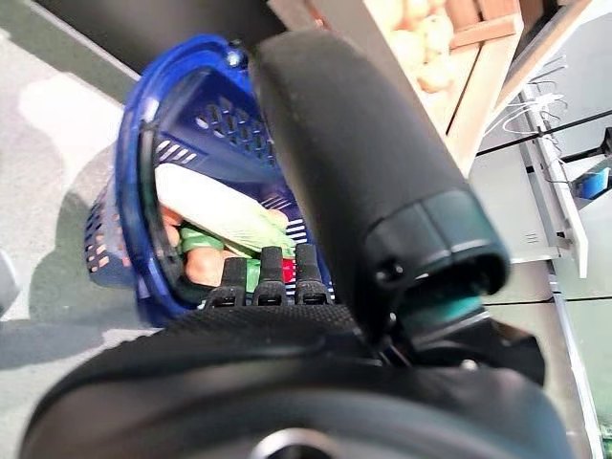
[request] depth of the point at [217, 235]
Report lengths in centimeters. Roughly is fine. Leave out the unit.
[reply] 45
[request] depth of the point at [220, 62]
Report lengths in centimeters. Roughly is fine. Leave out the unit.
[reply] 32
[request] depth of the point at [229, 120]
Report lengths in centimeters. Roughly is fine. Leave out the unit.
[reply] 40
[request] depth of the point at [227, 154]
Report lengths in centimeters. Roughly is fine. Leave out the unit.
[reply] 45
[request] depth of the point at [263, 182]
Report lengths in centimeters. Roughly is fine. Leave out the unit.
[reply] 54
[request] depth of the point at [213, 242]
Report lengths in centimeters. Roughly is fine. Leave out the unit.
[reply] 46
